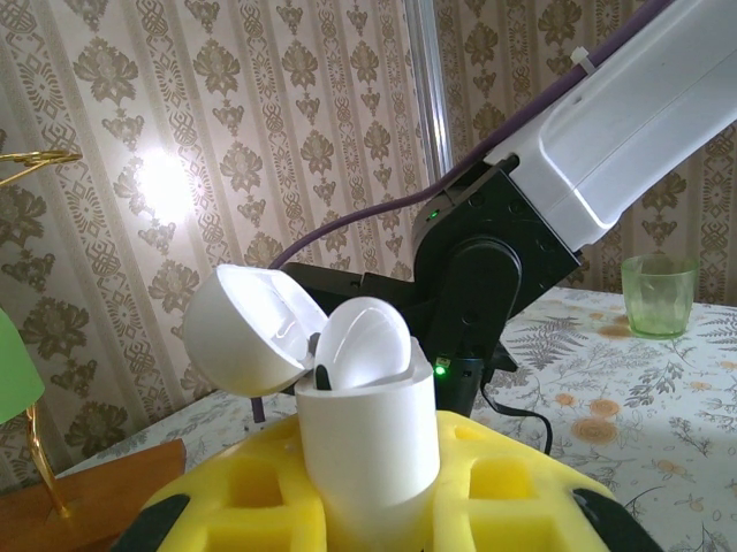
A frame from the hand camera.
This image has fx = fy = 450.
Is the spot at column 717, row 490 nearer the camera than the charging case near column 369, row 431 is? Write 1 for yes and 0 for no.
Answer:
0
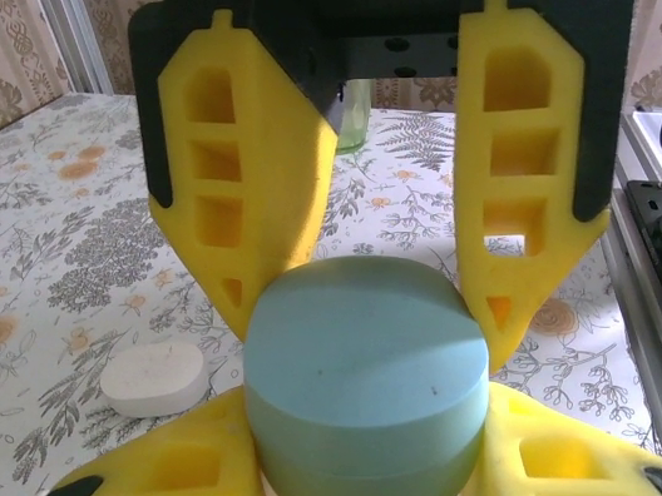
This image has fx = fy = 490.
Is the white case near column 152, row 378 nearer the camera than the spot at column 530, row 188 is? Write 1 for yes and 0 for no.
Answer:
0
